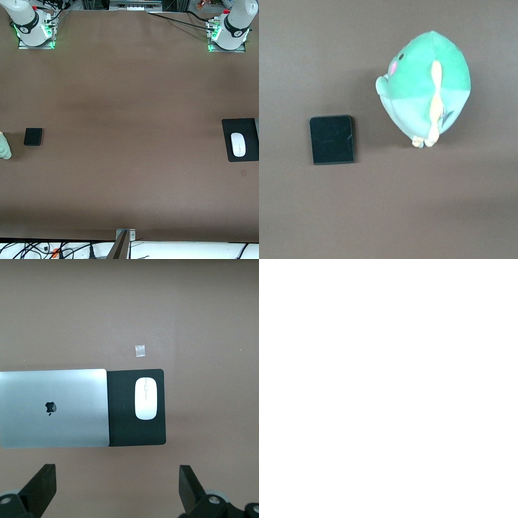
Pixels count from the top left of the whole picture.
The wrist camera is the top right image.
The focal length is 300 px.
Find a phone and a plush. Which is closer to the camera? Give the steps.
Phone: at (331, 140), depth: about 52.5 cm
Plush: at (427, 87), depth: about 34.1 cm
Depths: 34.1 < 52.5
Closer to the camera: plush
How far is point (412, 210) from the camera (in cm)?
56.6
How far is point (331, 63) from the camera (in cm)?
50.1
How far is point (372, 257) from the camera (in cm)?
58.5
